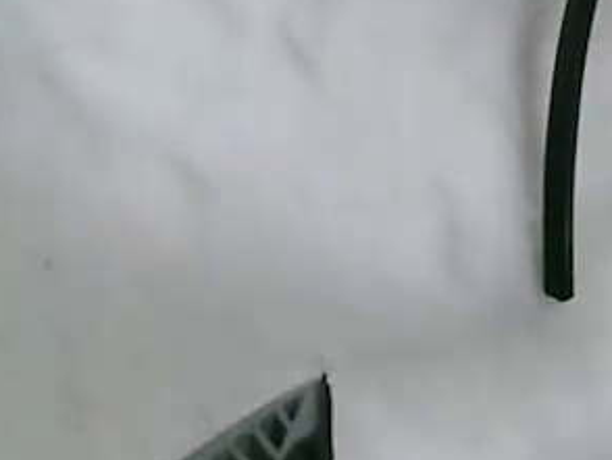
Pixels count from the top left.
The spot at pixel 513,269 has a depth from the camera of 0.149m.
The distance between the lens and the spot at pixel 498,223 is 0.149m.
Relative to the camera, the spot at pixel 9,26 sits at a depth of 0.164m.
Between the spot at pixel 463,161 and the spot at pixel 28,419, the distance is 0.088m.
